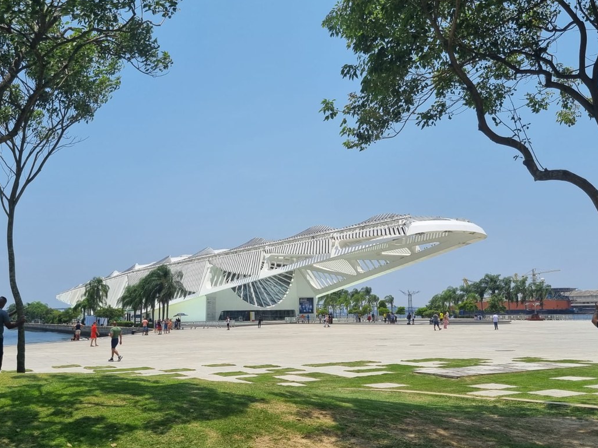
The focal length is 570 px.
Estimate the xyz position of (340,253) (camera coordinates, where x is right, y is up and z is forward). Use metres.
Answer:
(5.04, -3.59, 68.66)

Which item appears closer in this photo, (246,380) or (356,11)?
(356,11)

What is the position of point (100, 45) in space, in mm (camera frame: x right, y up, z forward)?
(-3593, 3228, 10418)

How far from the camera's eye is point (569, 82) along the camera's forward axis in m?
11.1

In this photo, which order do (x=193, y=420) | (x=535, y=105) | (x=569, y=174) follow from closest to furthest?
(x=193, y=420) < (x=569, y=174) < (x=535, y=105)

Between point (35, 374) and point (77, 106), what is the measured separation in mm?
6490

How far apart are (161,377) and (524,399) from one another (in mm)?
7592

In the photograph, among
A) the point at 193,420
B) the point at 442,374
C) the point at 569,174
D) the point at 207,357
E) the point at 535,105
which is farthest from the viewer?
the point at 207,357

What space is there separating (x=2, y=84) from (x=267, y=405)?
6.16 meters

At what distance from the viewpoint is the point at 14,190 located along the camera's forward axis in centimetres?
1213

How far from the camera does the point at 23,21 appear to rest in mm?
9542

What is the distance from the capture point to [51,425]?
577 centimetres

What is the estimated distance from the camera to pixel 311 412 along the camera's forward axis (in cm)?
683

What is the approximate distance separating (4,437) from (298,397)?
369 centimetres

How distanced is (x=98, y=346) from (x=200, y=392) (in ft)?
82.1

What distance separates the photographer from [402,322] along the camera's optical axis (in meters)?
74.3

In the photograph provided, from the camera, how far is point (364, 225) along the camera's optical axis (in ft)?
231

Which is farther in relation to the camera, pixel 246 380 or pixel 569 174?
pixel 246 380

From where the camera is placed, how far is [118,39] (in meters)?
10.5

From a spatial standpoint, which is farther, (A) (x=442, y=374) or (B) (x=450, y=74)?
(A) (x=442, y=374)

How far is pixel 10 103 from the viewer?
12.5m

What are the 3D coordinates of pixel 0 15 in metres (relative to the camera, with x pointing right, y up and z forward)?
(-4.15, 2.89, 8.02)

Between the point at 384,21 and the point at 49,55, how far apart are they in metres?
6.09
